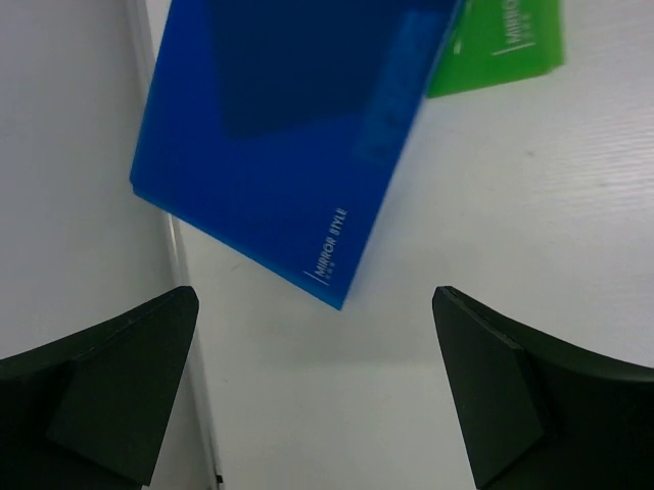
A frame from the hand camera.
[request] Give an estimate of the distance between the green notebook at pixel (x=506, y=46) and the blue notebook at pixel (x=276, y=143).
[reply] It comes to 16.3 centimeters.
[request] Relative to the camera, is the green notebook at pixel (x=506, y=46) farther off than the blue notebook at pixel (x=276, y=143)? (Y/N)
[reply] N.
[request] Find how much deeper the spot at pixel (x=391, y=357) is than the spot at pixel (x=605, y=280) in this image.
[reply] It's 5.7 centimeters farther away.
